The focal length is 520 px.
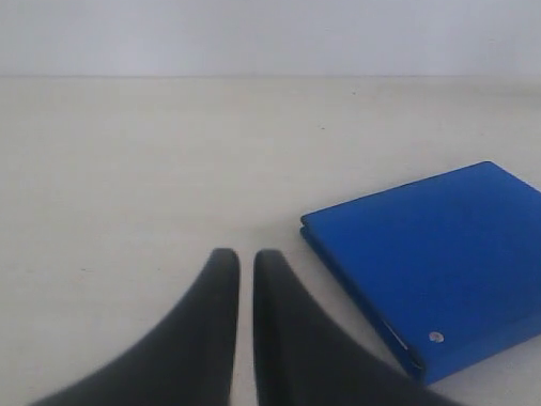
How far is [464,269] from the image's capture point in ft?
1.177

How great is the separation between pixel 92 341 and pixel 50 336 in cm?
2.9

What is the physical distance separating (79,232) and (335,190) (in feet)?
0.717

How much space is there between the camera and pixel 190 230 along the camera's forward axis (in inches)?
16.76

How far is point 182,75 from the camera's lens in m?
0.678

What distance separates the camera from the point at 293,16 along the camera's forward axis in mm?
625

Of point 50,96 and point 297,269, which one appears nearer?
point 297,269

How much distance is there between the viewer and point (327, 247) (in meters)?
0.381

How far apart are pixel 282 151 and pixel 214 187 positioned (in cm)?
8.9

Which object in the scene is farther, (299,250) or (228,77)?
(228,77)

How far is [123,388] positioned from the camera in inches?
2.41

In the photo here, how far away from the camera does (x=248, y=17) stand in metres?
0.628

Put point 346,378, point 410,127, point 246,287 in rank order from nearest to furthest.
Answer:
1. point 346,378
2. point 246,287
3. point 410,127

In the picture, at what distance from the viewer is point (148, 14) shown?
2.064 feet

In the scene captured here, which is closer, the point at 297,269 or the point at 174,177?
the point at 297,269

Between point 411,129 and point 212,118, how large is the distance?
0.217 m

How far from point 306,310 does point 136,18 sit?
2.039 feet

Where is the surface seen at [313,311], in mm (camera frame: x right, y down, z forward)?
(7, 18, 89)

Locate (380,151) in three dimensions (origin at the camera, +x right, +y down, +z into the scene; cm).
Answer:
(10.8, -5.1, 52.0)

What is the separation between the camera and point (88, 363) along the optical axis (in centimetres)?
32.4

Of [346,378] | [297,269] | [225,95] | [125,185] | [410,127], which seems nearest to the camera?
[346,378]

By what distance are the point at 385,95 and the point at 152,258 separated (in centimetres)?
36.1

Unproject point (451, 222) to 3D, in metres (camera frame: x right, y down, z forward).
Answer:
(0.135, 0.014, 0.400)
